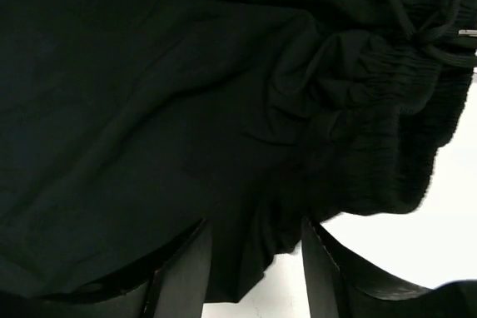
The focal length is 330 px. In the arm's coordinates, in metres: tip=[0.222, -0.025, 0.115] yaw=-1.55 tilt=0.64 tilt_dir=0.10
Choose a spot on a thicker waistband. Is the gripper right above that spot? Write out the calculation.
Thicker waistband: at (391, 146)
Spot straight below the gripper: (267, 184)
Gap right in the picture ≈ 0.070 m
Gap up in the picture ≈ 0.030 m
Picture right, in the arm's axes = (cos(yaw), sin(yaw)) = (cos(-1.55), sin(-1.55)) = (0.021, -1.000)
Picture up, in the arm's axes = (-sin(yaw), cos(yaw)) = (1.000, 0.021)
Move = gap right * picture right + gap up * picture up = 0.070 * (0.021, -1.000) + 0.030 * (1.000, 0.021) = (0.031, -0.069) m
New position = tip + move = (0.222, -0.025) + (0.031, -0.069) = (0.253, -0.094) m
Distance to move = sqrt(0.031^2 + (-0.069)^2) = 0.076 m
Lined up (within 0.02 m)? 0.076 >= 0.02, so no
